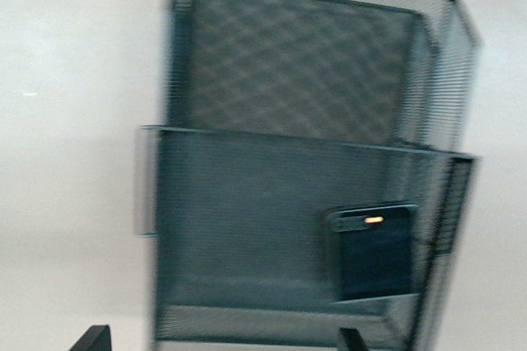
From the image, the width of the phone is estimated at 69 mm.
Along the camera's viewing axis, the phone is 314 mm out.
